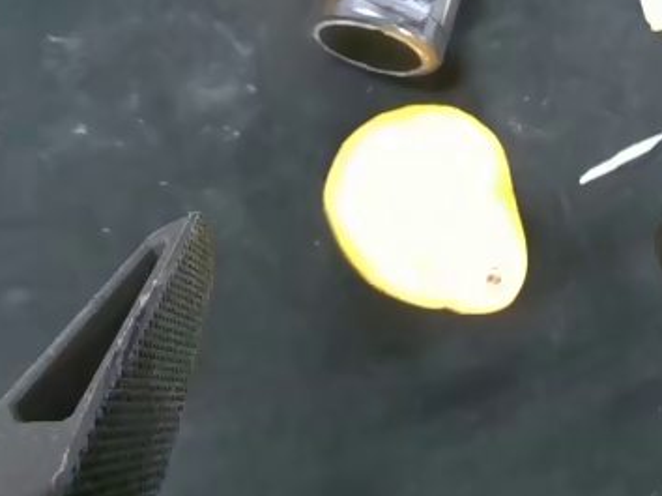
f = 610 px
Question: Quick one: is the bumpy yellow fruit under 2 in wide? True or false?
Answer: False.

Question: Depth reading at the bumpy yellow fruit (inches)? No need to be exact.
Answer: 7

